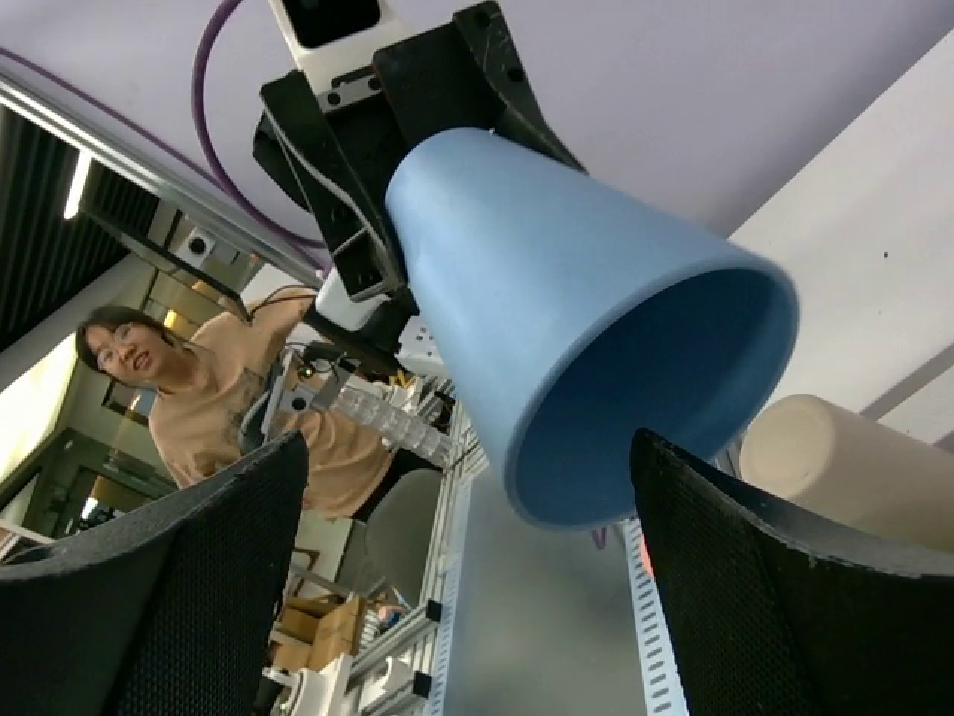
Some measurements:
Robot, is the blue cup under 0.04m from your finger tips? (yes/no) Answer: No
